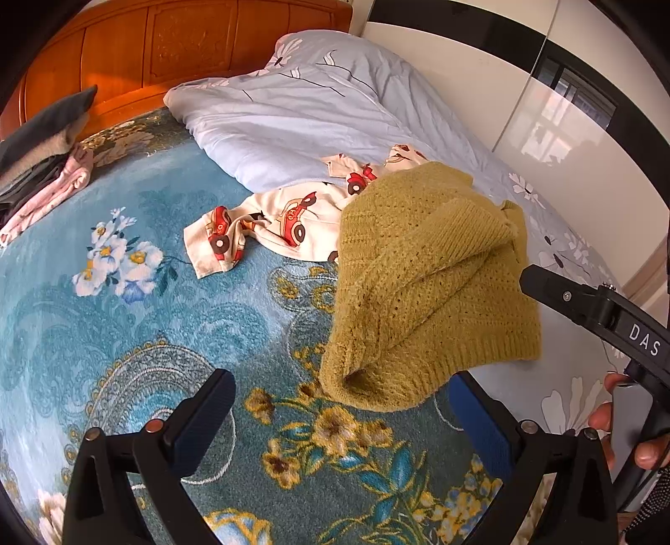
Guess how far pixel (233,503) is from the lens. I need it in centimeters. 14.5 cm
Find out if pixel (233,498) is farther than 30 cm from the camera no
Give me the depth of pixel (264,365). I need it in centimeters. 22.6 cm
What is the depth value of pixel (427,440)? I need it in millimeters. 208 mm
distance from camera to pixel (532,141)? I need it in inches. 32.5 in
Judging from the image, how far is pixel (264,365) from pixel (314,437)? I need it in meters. 0.080 m
